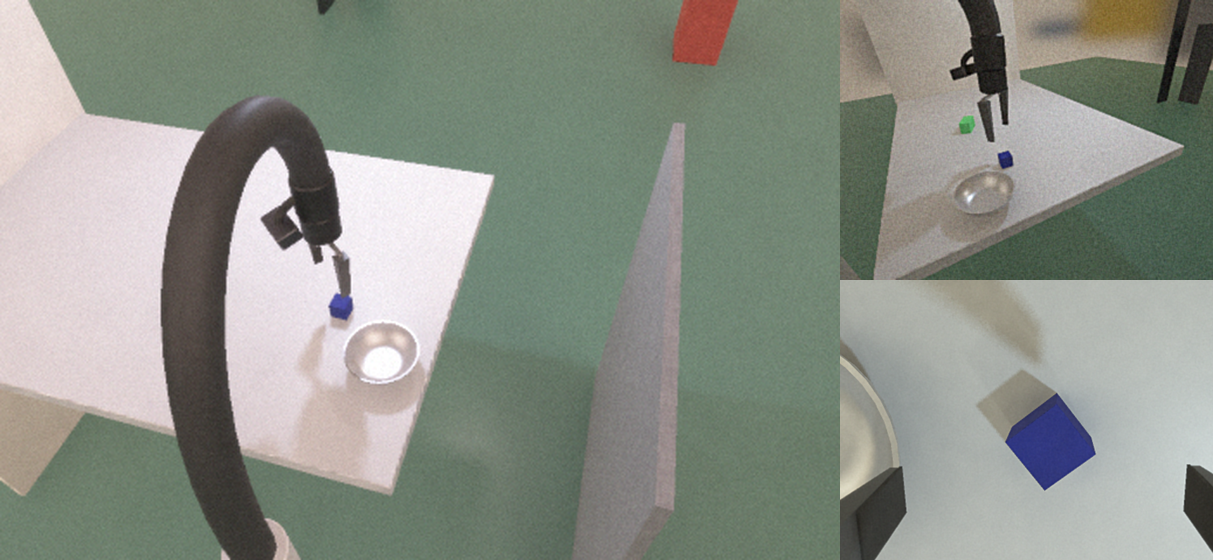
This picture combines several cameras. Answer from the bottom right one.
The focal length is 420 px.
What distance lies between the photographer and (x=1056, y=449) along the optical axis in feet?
0.666

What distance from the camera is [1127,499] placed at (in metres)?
0.239

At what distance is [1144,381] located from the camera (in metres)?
0.223

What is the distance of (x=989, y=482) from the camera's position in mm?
243

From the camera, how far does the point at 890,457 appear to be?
22.3 centimetres

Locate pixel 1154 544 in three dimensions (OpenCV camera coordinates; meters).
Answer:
(0.075, 0.073, 0.244)

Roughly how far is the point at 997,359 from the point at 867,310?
73mm

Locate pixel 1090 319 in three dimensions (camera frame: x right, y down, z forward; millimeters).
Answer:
(33, -52, 218)

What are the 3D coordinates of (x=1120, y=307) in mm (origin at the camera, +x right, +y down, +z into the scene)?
(48, -58, 215)

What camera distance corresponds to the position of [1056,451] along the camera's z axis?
0.203 metres

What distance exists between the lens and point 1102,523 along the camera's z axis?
0.799ft

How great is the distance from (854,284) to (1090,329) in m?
0.126

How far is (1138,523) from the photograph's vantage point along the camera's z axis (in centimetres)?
24.2

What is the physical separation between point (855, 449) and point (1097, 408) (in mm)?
137

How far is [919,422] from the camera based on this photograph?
0.781 feet
